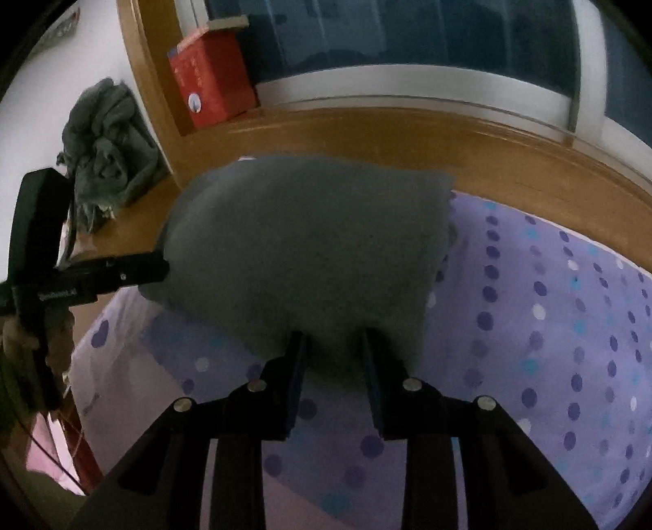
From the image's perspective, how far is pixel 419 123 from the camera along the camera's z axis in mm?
210

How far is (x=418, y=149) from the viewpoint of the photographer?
231 millimetres

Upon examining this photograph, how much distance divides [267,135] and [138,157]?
1.985ft

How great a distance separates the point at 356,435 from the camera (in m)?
0.120

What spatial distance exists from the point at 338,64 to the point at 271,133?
192mm

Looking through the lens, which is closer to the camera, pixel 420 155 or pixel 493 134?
pixel 493 134

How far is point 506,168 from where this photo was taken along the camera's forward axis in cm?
18.4

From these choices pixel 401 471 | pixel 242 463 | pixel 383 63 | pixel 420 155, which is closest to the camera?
pixel 242 463

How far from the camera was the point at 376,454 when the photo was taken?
109 mm

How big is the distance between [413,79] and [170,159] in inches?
24.69

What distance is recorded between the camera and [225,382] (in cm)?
15.4

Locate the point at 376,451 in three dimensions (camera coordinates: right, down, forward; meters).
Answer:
(0.028, 0.105, 0.110)

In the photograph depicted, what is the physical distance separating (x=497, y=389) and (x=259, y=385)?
0.139 meters

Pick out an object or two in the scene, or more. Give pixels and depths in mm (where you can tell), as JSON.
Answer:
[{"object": "red box", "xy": [211, 81], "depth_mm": 365}, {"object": "dotted sheet", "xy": [551, 326]}, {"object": "wooden ledge", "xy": [406, 135], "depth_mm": 227}]

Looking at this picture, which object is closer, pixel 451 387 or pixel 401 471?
pixel 401 471

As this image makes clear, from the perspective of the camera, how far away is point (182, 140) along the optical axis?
0.472 m

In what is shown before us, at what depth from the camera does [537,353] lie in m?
0.118

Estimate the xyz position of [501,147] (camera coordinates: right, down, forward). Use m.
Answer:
(0.165, -0.114, 0.175)
